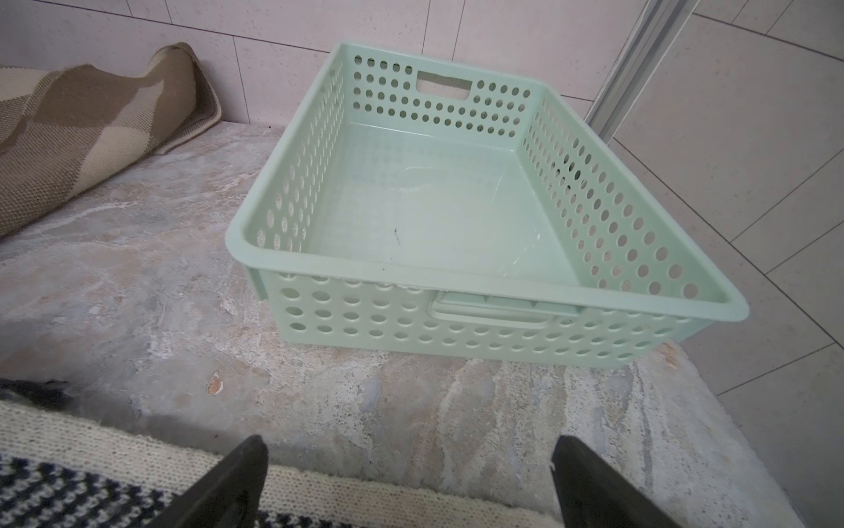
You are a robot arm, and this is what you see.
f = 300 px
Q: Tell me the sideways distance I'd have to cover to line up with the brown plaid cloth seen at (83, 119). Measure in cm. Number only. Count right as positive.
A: -30.0
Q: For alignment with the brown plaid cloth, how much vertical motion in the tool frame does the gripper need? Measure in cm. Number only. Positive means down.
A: -8.5
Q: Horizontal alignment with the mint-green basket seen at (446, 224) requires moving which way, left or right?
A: right
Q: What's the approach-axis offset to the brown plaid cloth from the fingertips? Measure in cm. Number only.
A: 23.2
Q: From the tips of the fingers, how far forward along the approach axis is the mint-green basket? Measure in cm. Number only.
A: 21.0
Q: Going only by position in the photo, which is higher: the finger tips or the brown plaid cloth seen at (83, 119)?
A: the brown plaid cloth seen at (83, 119)
